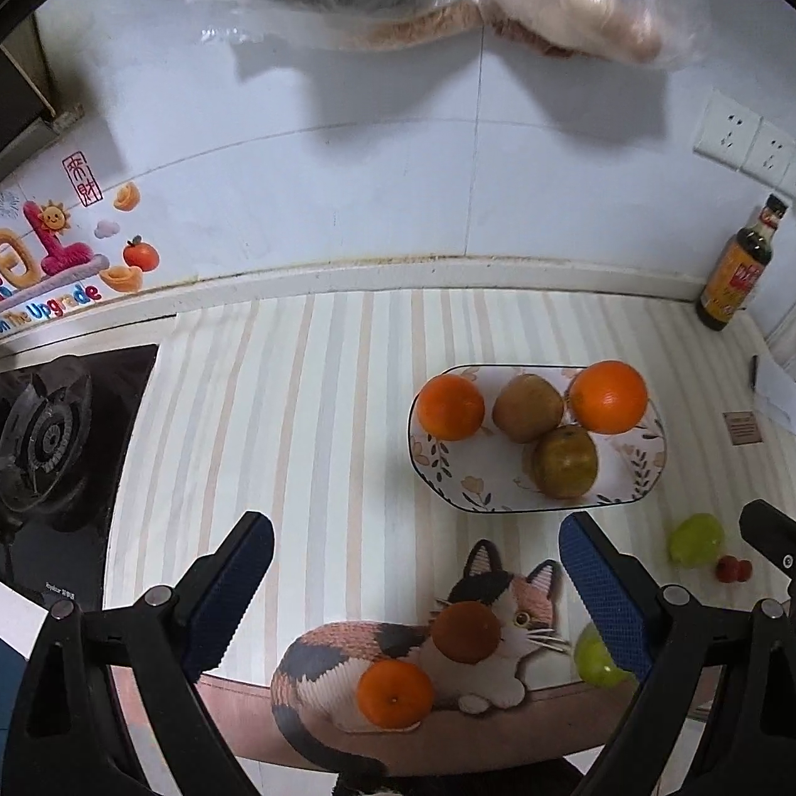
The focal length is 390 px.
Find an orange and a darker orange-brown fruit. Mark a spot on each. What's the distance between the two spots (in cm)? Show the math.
Orange: pixel (608, 397), depth ≈ 32.6 cm
Darker orange-brown fruit: pixel (448, 406), depth ≈ 33.8 cm
Gap across the image ≈ 15.1 cm
Depth gap = 33.8 - 32.6 = 1.2 cm
Total distance = sqrt(gap across the image^2 + depth gap^2) = sqrt(15.1^2 + 1.2^2) = 15.1 cm
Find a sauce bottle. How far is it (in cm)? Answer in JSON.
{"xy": [713, 309], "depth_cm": 44.1}
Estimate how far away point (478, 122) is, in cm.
30.1
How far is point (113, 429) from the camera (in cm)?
39.2
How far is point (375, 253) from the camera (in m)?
0.456
